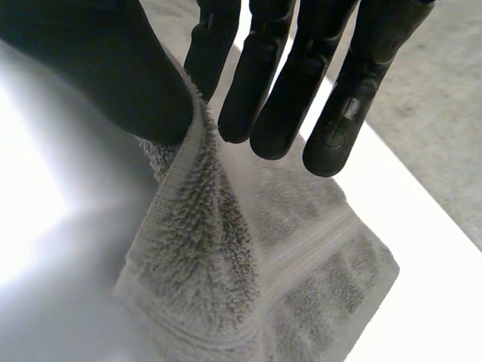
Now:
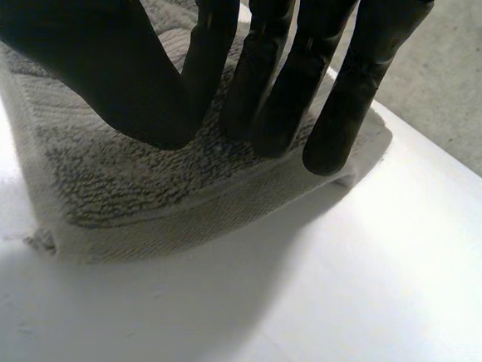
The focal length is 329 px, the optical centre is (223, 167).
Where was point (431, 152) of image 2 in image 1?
[429, 210]
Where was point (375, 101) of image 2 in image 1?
[394, 155]
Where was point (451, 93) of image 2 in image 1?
[457, 164]
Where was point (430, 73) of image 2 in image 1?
[444, 144]
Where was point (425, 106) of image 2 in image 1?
[434, 169]
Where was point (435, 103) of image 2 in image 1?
[442, 169]
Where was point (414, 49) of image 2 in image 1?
[435, 122]
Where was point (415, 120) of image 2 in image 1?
[424, 178]
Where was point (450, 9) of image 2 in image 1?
[471, 98]
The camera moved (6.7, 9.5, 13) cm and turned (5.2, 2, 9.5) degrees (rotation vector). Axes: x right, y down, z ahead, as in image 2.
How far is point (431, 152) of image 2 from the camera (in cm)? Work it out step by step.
Match in image 1: (429, 210)
Lens distortion: small
Corrected for the turn = (429, 210) rotated by (-5.2, -2, -9.5) degrees = (422, 206)
Parallax in y = 206 - 152 = 54 px
Pixels from centre = 206 - 167 = 39 px
Depth = (focal length * move down - pixels from centre * move ahead) / parallax = (329 * 9.5 - 39 * 13) / 54 = (3125.5 - 507) / 54 = 2618.5 / 54 = 48.5 cm
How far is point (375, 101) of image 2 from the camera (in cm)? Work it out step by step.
Match in image 1: (394, 155)
Lens distortion: small
Corrected for the turn = (394, 155) rotated by (-5.2, -2, -9.5) degrees = (377, 158)
Parallax in y = 158 - 101 = 57 px
Pixels from centre = 158 - 167 = -9 px
Depth = (focal length * move down - pixels from centre * move ahead) / parallax = (329 * 9.5 - (-9) * 13) / 57 = (3125.5 - (-117)) / 57 = 3242.5 / 57 = 56.9 cm
